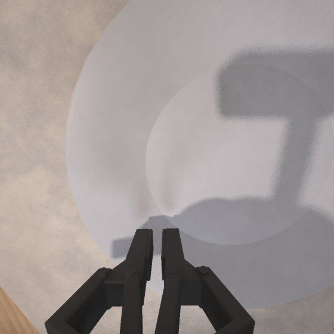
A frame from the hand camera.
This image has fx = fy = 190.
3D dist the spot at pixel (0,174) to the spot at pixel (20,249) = 2.8 inches
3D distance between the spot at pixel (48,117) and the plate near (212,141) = 4.8 inches
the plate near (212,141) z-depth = 5.4 inches
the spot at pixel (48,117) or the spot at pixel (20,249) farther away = The spot at pixel (20,249)
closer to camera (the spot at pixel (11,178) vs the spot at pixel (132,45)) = The spot at pixel (132,45)
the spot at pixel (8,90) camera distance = 5.3 inches
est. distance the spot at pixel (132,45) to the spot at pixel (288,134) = 4.7 inches
